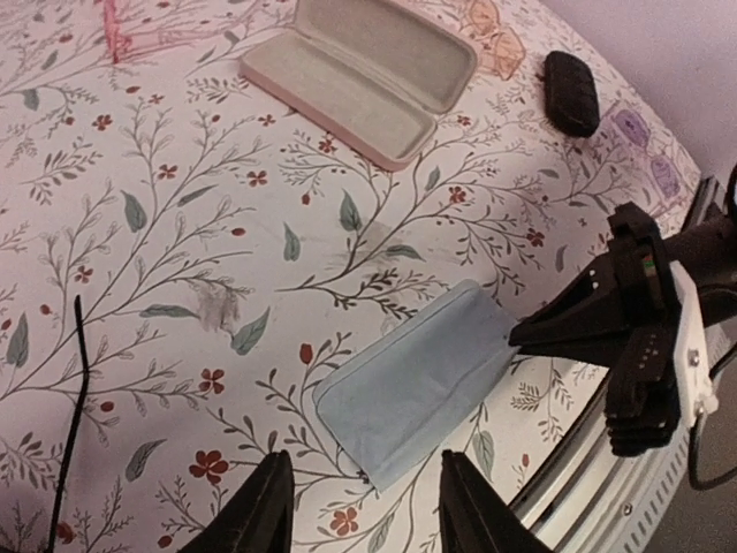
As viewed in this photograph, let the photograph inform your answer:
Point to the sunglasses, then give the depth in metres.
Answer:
[498, 48], 0.402 metres

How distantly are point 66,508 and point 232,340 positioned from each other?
0.140 meters

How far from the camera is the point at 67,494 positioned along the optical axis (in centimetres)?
14.4

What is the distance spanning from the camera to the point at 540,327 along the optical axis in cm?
20.9

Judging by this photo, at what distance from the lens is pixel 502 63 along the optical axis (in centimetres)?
38.4

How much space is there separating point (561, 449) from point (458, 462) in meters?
0.201

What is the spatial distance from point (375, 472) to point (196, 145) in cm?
23.9

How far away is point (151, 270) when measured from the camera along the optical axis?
8.16 inches

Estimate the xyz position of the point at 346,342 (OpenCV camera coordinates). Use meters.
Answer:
(-0.011, 0.041, 0.222)

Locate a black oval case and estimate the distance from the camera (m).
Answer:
[571,92], 0.359 m

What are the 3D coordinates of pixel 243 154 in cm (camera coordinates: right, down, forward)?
(-8.4, -8.0, 25.4)

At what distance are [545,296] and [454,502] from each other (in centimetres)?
22.9

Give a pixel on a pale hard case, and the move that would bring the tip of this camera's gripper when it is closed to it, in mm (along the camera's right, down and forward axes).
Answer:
(369,81), offset (3, -208, 204)

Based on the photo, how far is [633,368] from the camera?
0.118m

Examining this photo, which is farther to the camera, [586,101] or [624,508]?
[586,101]

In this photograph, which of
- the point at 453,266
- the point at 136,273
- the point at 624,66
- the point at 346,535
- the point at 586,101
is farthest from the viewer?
the point at 624,66

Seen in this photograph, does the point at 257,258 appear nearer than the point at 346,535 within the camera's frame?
No

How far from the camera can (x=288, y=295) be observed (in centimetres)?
22.4

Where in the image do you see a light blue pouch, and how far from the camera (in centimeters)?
[415,387], 22.1 centimeters

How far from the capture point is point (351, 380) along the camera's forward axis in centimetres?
21.4

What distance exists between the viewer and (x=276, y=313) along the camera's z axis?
0.218 meters
